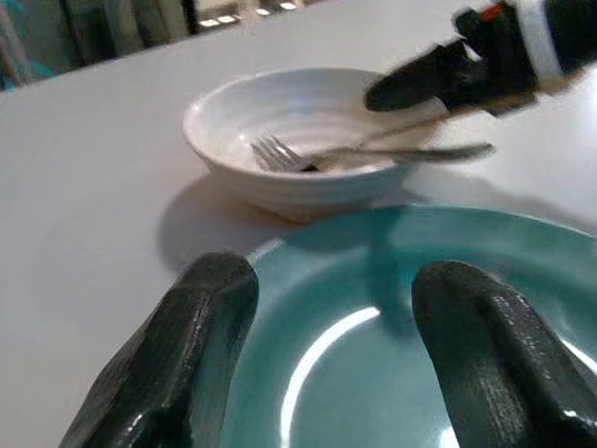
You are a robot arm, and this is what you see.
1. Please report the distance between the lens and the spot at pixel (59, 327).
0.229 metres
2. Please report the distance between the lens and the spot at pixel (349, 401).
0.180 metres
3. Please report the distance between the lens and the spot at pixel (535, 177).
0.319 metres
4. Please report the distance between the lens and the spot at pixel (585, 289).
0.204 metres
